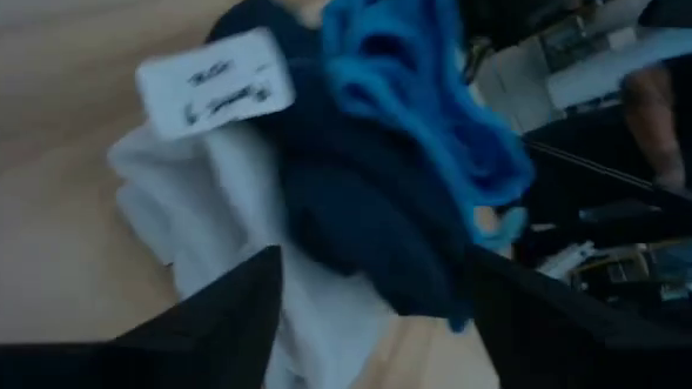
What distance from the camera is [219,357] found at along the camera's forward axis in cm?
6.2

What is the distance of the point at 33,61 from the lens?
16.4cm

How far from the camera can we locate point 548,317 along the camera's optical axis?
6.8 centimetres

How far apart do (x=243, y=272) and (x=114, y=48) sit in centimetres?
17.2

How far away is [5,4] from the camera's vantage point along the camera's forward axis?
161mm

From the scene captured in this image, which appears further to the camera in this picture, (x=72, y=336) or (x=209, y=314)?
(x=72, y=336)

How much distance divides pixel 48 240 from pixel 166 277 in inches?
2.04

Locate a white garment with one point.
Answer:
[226, 234]

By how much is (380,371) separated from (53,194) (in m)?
0.24

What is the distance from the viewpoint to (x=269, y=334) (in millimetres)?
90

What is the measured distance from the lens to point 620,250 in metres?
0.54

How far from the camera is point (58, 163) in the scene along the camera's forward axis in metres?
0.16

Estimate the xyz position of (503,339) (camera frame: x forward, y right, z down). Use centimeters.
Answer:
(8.4, 3.5, 3.2)

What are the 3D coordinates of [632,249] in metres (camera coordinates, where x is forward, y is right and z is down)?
(0.530, 0.403, 0.078)

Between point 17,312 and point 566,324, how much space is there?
18.0 cm

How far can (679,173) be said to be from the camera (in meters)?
0.50

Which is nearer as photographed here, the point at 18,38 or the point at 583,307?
the point at 583,307

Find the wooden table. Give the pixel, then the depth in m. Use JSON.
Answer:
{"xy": [47, 167], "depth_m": 0.159}

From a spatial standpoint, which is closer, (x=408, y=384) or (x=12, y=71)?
(x=12, y=71)

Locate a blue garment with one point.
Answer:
(418, 109)

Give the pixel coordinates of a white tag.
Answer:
[216,82]
